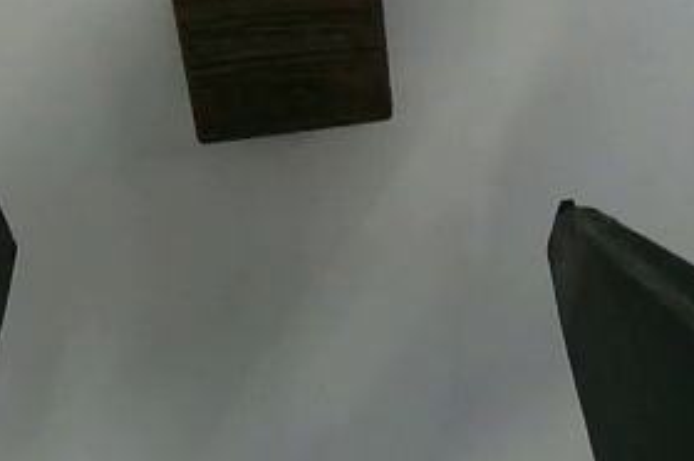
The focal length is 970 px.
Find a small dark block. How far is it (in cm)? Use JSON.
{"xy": [278, 30], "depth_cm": 16.7}
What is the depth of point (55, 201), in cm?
19.3
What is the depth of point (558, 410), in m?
0.214
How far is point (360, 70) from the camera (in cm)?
17.0
